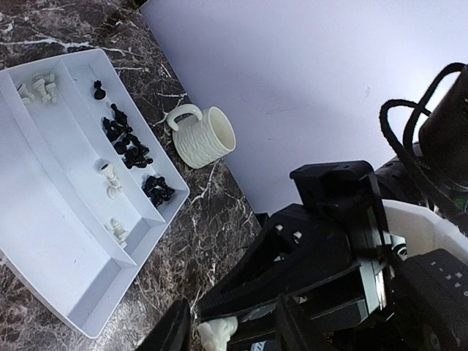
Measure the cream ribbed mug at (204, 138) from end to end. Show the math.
Physical span ≈ 11.3 cm
Edge pixels: (187, 104), (215, 159)
Span in the image = √((215 − 187)² + (159 − 104)²) = 62 px
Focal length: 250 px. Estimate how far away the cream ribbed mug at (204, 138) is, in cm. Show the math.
Depth = focal length × physical span ÷ span in the image = 250 × 11.3 ÷ 62 = 45.6 cm
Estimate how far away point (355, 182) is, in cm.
10.6
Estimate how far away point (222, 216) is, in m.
0.525
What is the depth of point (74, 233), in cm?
23.4
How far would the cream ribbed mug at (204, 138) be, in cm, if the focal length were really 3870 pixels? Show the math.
Depth = focal length × physical span ÷ span in the image = 3870 × 11.3 ÷ 62 = 705.3 cm
